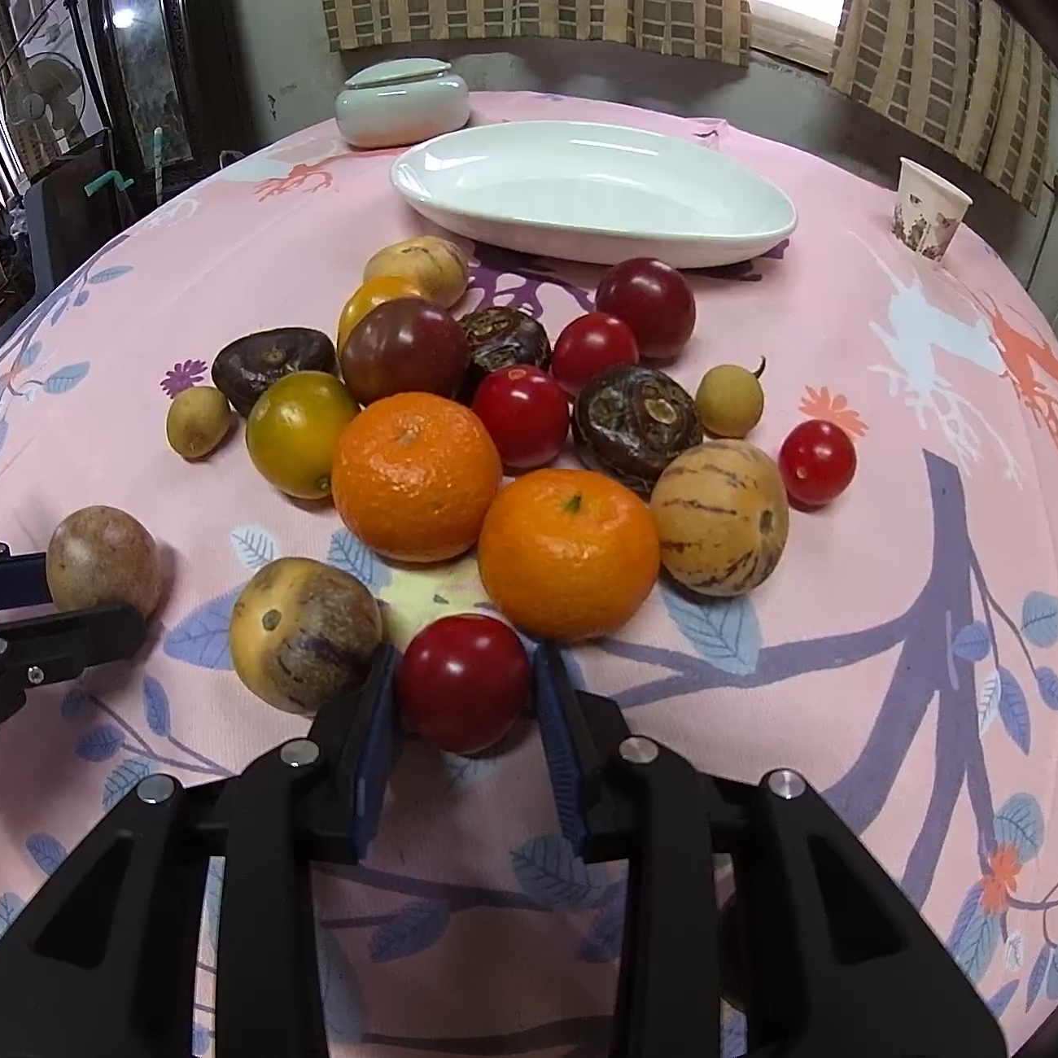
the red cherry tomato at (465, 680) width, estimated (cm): 2.9
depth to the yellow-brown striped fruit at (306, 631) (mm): 107
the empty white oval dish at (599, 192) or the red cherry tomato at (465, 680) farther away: empty white oval dish
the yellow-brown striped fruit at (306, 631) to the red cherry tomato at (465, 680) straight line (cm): 3.7
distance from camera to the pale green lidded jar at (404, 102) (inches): 13.3
